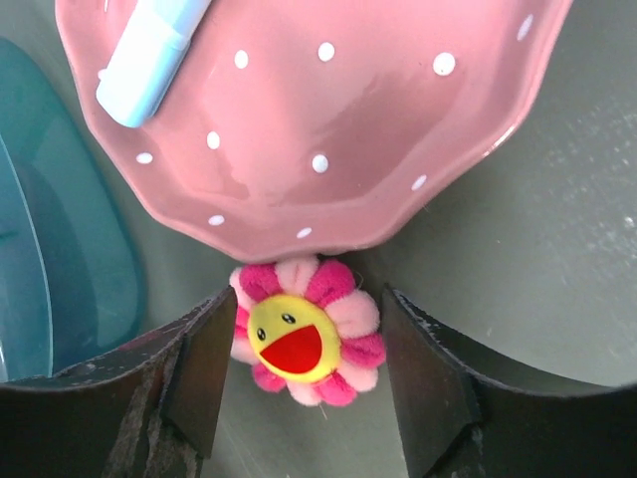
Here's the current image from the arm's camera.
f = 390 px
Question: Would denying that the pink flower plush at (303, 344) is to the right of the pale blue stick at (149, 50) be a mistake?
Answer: yes

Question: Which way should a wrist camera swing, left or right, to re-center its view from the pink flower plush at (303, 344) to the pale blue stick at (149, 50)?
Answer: left

